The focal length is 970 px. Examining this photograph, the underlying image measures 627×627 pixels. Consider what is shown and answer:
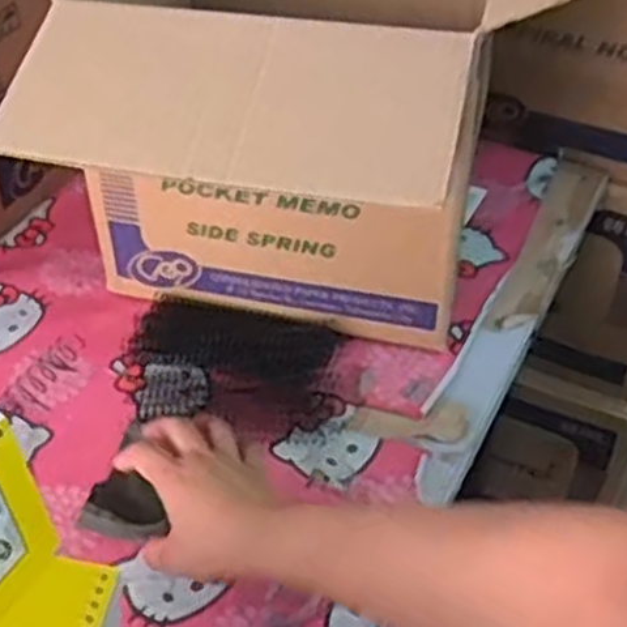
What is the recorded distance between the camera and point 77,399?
2.569ft

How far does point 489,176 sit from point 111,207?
0.40m

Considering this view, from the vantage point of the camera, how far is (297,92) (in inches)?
23.91

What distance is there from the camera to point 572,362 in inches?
47.36

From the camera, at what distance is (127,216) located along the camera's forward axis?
796mm

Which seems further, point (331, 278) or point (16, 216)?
point (16, 216)

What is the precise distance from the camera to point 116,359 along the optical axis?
80.5 centimetres

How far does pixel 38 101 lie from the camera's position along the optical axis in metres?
0.61

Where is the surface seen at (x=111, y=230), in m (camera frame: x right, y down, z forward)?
(-0.173, -0.071, 0.817)

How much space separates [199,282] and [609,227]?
18.38 inches

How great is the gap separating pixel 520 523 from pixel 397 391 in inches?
11.68

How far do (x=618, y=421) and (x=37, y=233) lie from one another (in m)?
0.69

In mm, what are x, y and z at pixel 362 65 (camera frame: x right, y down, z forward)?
(31, -157, 610)

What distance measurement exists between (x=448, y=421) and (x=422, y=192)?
25.9cm

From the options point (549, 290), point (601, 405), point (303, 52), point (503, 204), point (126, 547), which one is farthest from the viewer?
point (601, 405)

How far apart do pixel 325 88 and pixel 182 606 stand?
0.35m

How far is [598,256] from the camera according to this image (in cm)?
107.8

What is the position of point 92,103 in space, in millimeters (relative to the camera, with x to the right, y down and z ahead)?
(-145, -138, 617)

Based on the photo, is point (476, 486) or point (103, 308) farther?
point (476, 486)

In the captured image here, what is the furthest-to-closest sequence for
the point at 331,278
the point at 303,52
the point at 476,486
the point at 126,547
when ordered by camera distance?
the point at 476,486, the point at 331,278, the point at 126,547, the point at 303,52

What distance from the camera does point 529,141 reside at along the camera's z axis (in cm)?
102.1

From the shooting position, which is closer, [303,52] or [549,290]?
[303,52]

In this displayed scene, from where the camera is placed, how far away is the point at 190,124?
0.61 m
